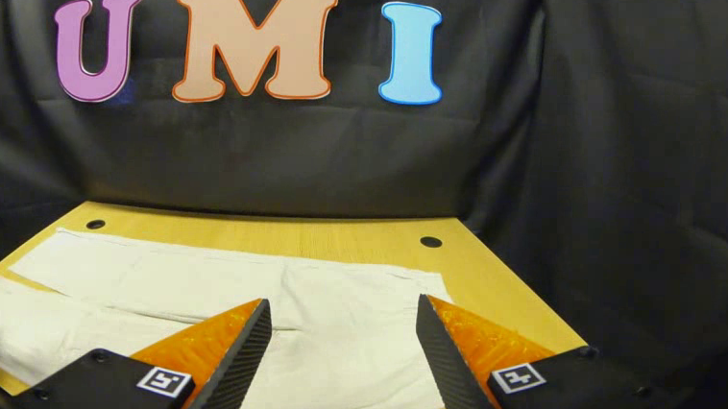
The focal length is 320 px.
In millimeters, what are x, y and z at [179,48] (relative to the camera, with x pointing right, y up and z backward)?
(-400, 375, -501)

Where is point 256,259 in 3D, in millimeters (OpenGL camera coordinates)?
(-205, -125, -568)

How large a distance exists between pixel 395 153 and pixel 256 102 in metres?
0.35

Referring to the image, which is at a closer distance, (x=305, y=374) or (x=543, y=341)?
(x=305, y=374)

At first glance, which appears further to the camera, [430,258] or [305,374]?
[430,258]

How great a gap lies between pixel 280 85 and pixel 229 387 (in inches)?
25.80

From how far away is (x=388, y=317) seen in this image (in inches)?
18.19

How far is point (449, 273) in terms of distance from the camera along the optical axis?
1.973 feet

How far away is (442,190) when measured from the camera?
83.1cm

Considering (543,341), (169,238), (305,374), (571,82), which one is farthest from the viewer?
(571,82)

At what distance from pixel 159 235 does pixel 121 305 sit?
271 millimetres

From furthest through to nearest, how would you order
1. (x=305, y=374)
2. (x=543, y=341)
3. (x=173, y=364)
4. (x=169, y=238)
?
(x=169, y=238) > (x=543, y=341) > (x=305, y=374) > (x=173, y=364)

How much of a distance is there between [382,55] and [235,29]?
34.6cm

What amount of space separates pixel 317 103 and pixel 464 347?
650mm

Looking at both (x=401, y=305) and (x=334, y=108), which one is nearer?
(x=401, y=305)

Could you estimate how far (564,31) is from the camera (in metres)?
0.64

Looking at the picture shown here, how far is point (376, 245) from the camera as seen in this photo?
0.69 m

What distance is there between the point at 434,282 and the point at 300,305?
0.834 ft

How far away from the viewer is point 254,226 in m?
0.72

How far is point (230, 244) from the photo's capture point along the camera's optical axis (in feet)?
2.03

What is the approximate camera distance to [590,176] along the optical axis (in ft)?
2.19

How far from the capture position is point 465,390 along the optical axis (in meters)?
0.09

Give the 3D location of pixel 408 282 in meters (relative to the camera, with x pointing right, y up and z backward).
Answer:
(0.083, -0.165, -0.555)
